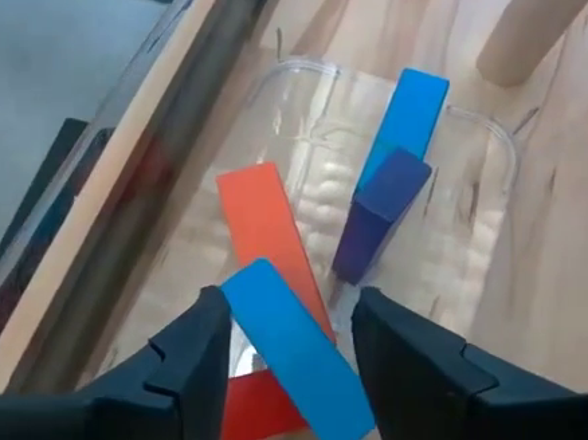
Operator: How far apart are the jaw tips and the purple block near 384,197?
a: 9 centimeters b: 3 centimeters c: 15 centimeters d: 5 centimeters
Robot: d
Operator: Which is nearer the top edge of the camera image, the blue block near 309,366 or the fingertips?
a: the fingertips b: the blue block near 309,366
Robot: a
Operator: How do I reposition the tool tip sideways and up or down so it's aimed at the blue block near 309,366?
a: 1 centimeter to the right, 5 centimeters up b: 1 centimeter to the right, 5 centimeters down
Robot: b
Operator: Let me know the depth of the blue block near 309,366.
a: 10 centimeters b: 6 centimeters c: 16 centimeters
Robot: c
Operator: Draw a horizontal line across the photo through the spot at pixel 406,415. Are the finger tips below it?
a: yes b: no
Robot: b
